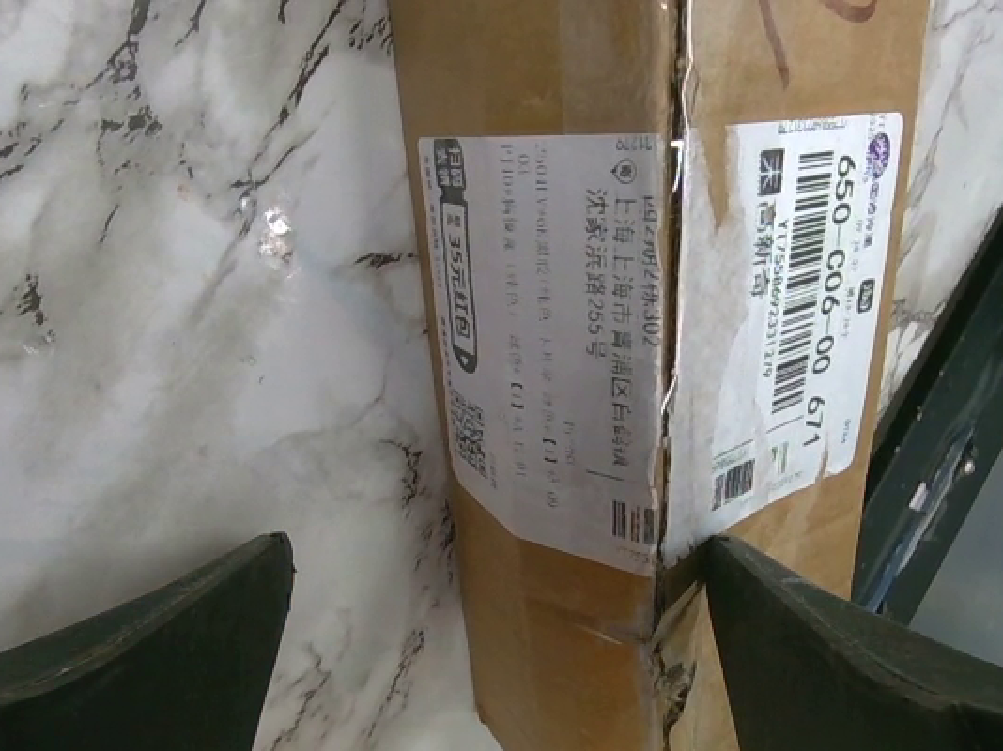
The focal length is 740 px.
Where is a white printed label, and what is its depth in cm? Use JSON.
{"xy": [543, 224], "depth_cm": 12.1}
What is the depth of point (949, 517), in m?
0.428
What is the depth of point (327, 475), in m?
0.164
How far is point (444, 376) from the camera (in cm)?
16.5
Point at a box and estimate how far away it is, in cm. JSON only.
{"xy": [660, 186], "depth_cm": 10.4}
